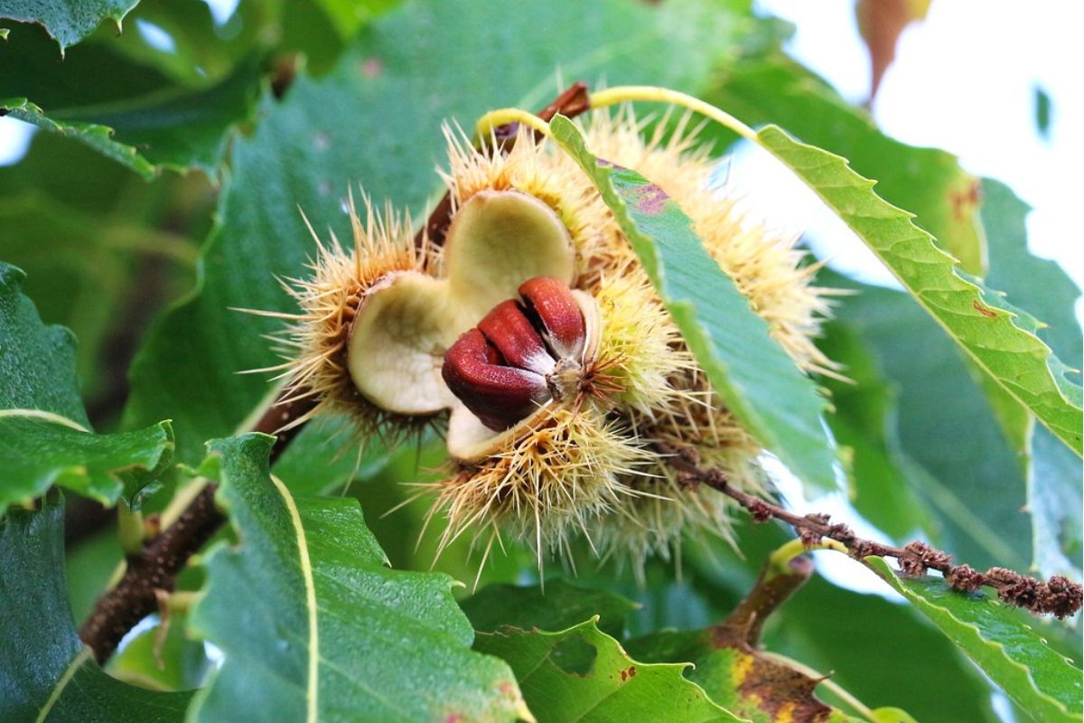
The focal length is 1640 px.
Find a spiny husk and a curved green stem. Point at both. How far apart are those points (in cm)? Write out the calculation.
Spiny husk: at (649, 327), depth ≈ 25.7 cm
Curved green stem: at (674, 101), depth ≈ 27.4 cm
Offset across the image ≈ 3.9 cm
Depth offset = 27.4 - 25.7 = 1.7 cm
Total distance = √(offset across the image² + depth offset²) = √(3.9² + 1.7²) = 4.3 cm
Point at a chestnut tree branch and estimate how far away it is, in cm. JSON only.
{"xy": [200, 511], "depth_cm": 27.7}
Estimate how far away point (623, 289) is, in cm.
26.2
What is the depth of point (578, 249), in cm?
27.4
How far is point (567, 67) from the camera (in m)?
0.36
